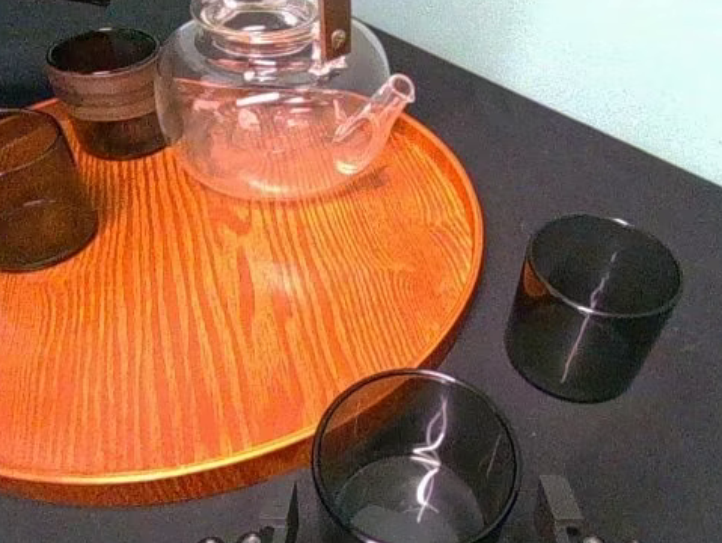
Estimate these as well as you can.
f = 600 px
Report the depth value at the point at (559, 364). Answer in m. about 0.251m
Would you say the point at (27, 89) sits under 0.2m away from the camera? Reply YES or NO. NO
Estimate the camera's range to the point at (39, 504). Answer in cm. about 23.0cm
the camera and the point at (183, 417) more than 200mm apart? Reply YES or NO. YES
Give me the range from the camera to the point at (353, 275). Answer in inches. about 12.7in
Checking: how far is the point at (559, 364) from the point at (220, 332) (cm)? about 16.1cm
